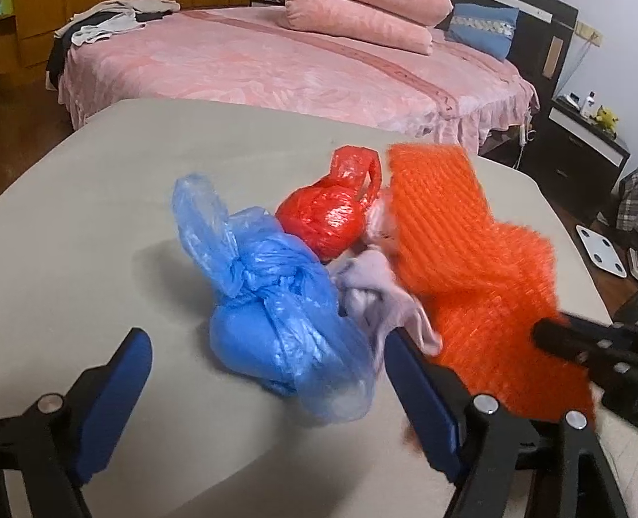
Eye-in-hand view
Which of the point at (475, 133) and the point at (386, 234) is the camera farther from? Answer: the point at (475, 133)
Quick one: depth of the point at (177, 40)? Roughly is fine. Don't use digits. Answer: eighty-two centimetres
How much distance lies between the point at (522, 35) and the point at (475, 133), point to point? Roughly is fine. Don't use digits. Answer: one hundred eighteen centimetres
What is the depth value of the point at (342, 325)? Roughly is fine. Don't use digits. Answer: fifteen centimetres
